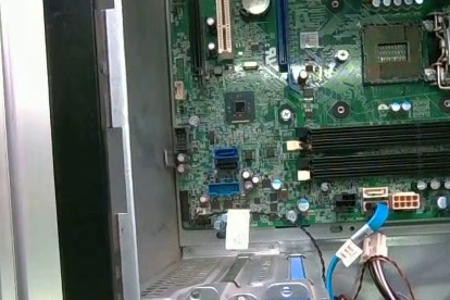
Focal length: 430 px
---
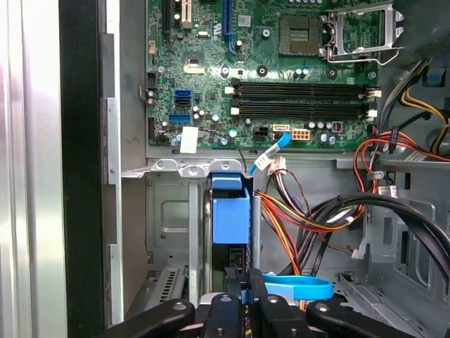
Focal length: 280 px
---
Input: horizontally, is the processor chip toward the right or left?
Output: right
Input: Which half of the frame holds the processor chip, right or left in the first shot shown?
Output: right
